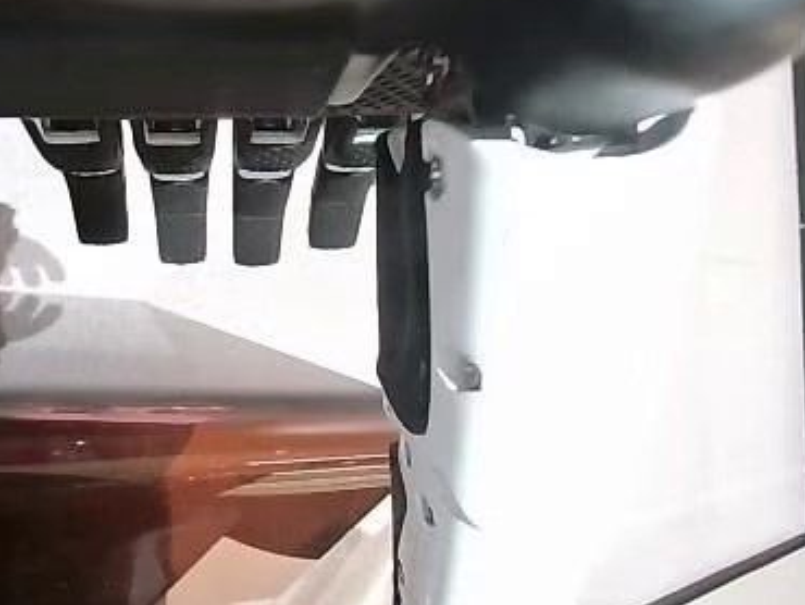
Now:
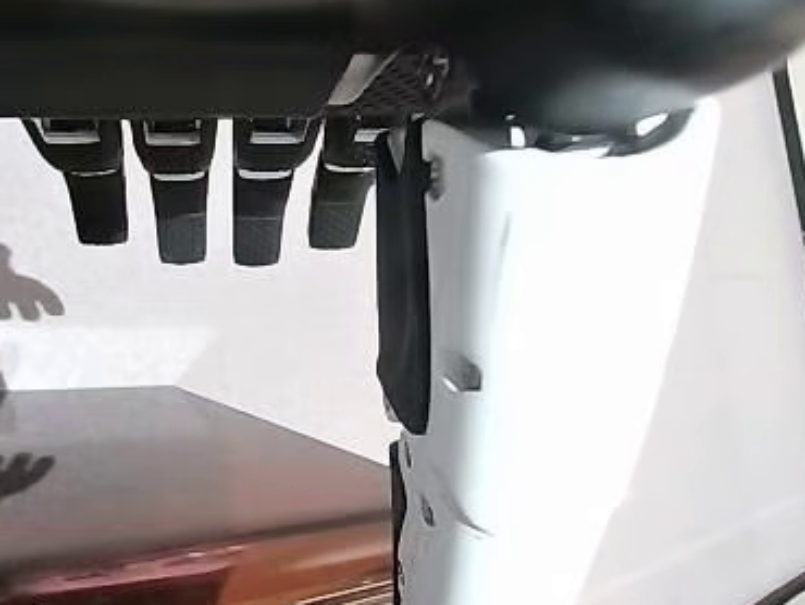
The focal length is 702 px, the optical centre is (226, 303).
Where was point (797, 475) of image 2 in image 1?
[760, 457]
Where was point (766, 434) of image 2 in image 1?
[734, 413]
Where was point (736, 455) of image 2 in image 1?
[701, 430]
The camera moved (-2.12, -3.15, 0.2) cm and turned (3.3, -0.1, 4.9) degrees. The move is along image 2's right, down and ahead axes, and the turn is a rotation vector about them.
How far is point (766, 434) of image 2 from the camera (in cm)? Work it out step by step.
In image 1: (734, 413)
Lens distortion: small
With the camera's turn undone = (734, 413) rotated by (-3.3, 0.1, -4.9) degrees = (750, 410)
Disparity in y = 410 - 434 = -24 px
Pixels from centre = 410 - 303 = 107 px
Depth = (focal length * move down - pixels from centre * move ahead) / disparity = (702 * (-3.15) - 107 * 0.2) / (-24) = (-2211.3 - 21.4) / (-24) = -2232.7 / (-24) = 93.0 cm
